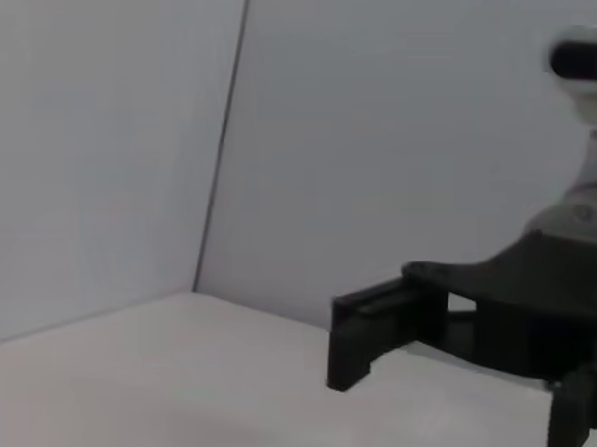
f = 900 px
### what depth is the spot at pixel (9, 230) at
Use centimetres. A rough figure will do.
64 centimetres

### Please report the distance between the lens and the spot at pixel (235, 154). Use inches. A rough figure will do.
37 inches

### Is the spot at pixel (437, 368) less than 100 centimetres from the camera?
yep

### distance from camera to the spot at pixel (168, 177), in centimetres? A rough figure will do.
85 centimetres

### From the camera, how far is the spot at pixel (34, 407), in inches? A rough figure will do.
24 inches

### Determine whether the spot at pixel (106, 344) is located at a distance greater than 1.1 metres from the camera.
nope

